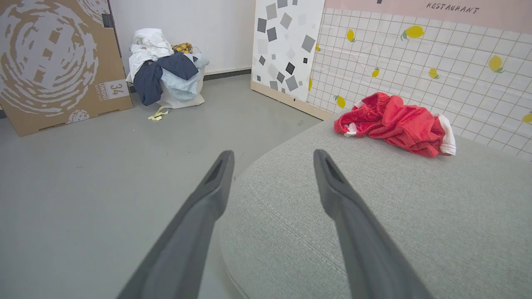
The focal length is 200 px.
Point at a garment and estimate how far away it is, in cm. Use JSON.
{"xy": [401, 123], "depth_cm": 35.8}
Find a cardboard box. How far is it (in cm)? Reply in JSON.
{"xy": [63, 86], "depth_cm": 99.2}
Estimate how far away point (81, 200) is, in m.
0.705
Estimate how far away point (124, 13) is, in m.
1.217
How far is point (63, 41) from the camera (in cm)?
91.0
